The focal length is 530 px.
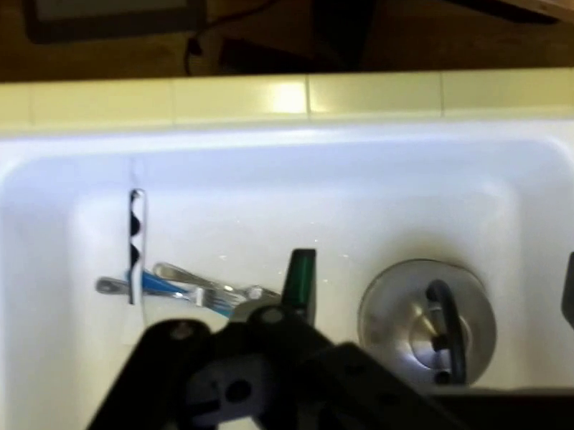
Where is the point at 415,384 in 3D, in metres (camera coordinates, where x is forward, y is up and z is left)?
(0.680, -0.224, -0.170)

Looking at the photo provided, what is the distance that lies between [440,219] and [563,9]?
34.4 cm

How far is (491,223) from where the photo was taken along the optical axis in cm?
76.5

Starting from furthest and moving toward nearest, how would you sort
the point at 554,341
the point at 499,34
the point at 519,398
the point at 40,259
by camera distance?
the point at 499,34, the point at 40,259, the point at 554,341, the point at 519,398

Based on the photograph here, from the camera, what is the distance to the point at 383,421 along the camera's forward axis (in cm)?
7.8

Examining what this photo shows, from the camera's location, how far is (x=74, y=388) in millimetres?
779

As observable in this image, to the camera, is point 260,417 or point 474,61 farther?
point 474,61

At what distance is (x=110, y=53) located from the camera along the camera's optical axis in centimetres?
157.3

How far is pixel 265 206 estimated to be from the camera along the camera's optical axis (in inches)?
30.99

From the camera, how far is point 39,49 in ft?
5.217

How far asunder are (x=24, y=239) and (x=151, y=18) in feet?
3.428

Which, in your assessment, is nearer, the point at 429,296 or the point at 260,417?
the point at 260,417

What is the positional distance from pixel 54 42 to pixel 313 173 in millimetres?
1164

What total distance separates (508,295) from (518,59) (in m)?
1.001

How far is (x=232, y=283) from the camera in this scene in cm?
79.0

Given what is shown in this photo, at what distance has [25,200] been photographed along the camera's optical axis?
2.298 feet

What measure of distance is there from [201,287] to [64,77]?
107.2 cm

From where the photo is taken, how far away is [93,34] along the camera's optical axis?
1577 mm

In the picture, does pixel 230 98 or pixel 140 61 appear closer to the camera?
pixel 230 98

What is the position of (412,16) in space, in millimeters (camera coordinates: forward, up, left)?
(1514, 581, -369)

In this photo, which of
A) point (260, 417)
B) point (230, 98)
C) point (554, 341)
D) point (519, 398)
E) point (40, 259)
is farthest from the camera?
point (40, 259)

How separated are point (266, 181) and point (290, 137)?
0.510 feet

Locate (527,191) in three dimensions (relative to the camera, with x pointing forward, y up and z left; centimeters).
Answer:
(72.6, 3.4, -34.5)
